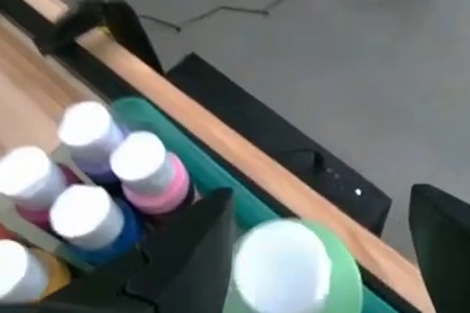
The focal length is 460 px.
end-effector offset to the white cap at x=4, y=279 ... 13.2 cm left, 7.6 cm down, 6.3 cm forward
the green bottle at x=295, y=293 L-R distance from jaws ... 0.8 cm left
Wrist-cam up/down from the tool axis toward the green bottle at x=295, y=293 ... down
